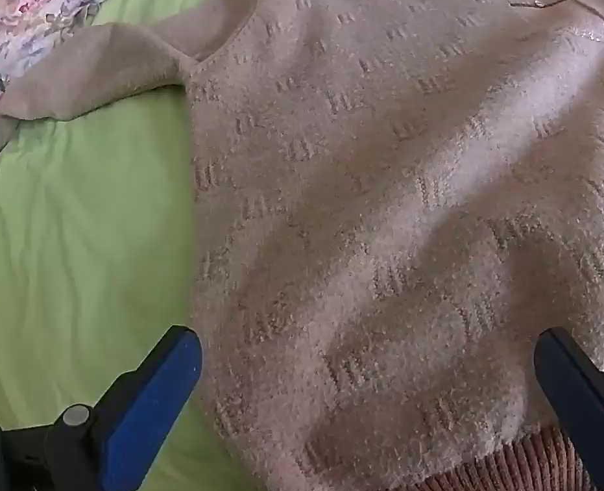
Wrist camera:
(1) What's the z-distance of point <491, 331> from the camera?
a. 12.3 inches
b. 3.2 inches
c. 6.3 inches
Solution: c
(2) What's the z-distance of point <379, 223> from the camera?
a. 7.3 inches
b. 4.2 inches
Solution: a
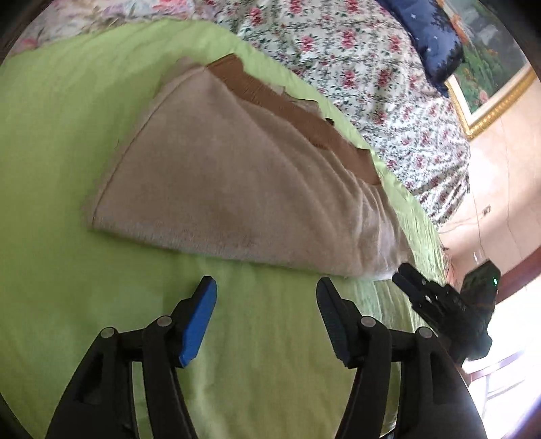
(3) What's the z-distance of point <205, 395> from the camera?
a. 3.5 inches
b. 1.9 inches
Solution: a
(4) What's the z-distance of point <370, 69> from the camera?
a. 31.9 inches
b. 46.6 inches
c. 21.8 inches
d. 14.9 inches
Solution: d
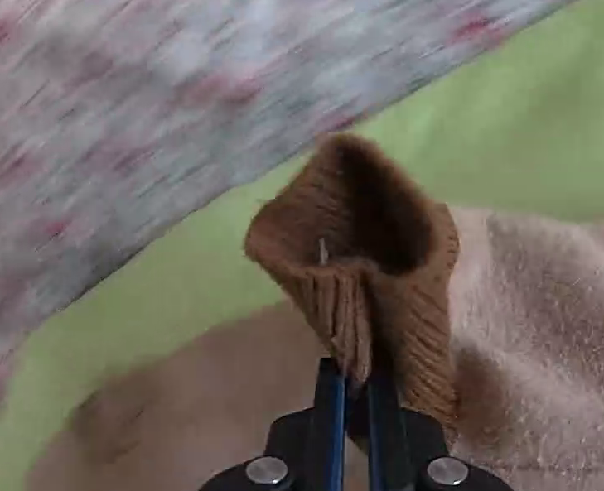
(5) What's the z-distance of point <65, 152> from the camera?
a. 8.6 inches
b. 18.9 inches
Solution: b
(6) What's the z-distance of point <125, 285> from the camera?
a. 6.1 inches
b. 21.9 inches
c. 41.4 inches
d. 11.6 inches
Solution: b
